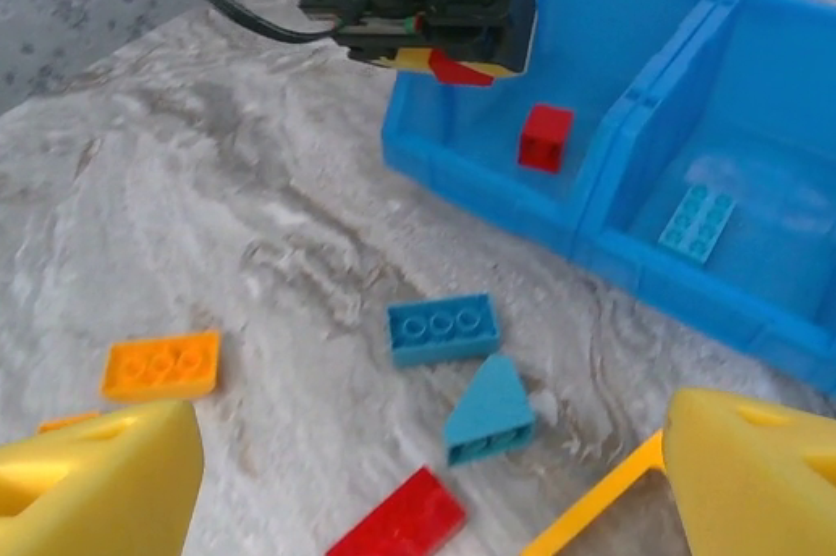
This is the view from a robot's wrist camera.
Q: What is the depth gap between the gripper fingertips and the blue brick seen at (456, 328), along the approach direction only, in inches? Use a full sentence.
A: In the pointing direction, the distance still to close between the jaws and the blue brick seen at (456, 328) is 9.1 in.
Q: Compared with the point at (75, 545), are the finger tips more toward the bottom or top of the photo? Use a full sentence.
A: The finger tips are closer to the top edge than the point at (75, 545).
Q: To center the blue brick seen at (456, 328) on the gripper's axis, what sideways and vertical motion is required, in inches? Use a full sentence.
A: The sideways and vertical offset from the gripper's axis to the blue brick seen at (456, 328) is 0.7 in to the right and 6.4 in down.
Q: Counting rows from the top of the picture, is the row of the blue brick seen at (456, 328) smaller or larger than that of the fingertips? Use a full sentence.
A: The row number is smaller for the blue brick seen at (456, 328).
